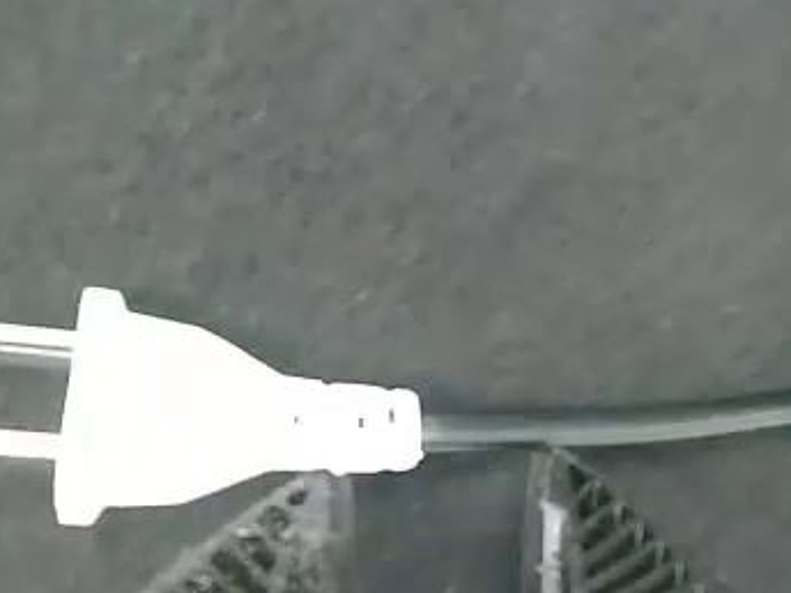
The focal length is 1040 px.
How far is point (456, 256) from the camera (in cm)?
12.3
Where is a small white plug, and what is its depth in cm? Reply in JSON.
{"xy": [178, 417], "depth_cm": 11.7}
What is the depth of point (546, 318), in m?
0.13
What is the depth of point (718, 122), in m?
0.12
